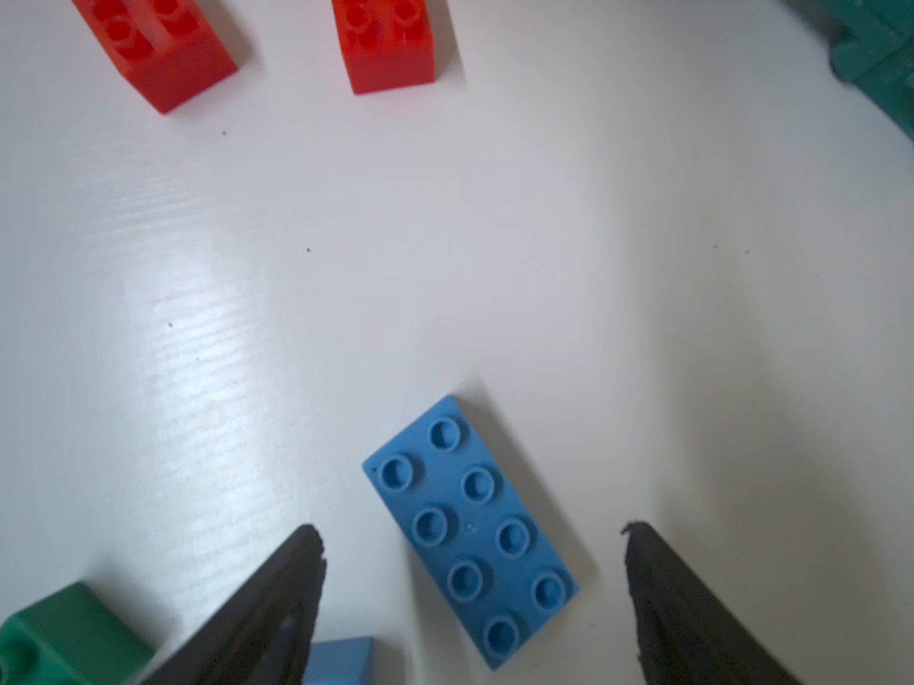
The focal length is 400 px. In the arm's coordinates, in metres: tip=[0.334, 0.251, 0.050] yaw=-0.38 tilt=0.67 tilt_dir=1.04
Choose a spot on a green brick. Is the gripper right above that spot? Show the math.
Green brick: at (65, 645)
Spot straight below the gripper: (458, 527)
Offset right in the image: about -0.105 m
Offset up in the image: about -0.027 m
Image right, in the arm's axes = (cos(yaw), sin(yaw)) = (cos(-0.38), sin(-0.38)) = (0.929, -0.371)
Image up, in the arm's axes = (-sin(yaw), cos(yaw)) = (0.371, 0.929)
Move = offset right * image right + offset up * image up = -0.105 * (0.929, -0.371) + (-0.027) * (0.371, 0.929) = (-0.108, 0.014) m
Goal = tip + move = (0.334, 0.251) + (-0.108, 0.014) = (0.226, 0.265) m
Distance to move = sqrt((-0.108)^2 + 0.014^2) = 0.109 m
Lined up (within 0.02 m)? 0.109 >= 0.02, so no
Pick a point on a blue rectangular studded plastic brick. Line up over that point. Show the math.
Blue rectangular studded plastic brick: at (497, 570)
Spot straight below the gripper: (458, 527)
Offset right in the image: about 0.012 m
Offset up in the image: about -0.010 m
Image right, in the arm's axes = (cos(yaw), sin(yaw)) = (cos(-0.38), sin(-0.38)) = (0.929, -0.371)
Image up, in the arm's axes = (-sin(yaw), cos(yaw)) = (0.371, 0.929)
Move = offset right * image right + offset up * image up = 0.012 * (0.929, -0.371) + (-0.010) * (0.371, 0.929) = (0.007, -0.014) m
Goal = tip + move = (0.334, 0.251) + (0.007, -0.014) = (0.341, 0.237) m
Distance to move = sqrt(0.007^2 + (-0.014)^2) = 0.016 m
Already lined up (within 0.02 m)? 0.016 < 0.02, so yes
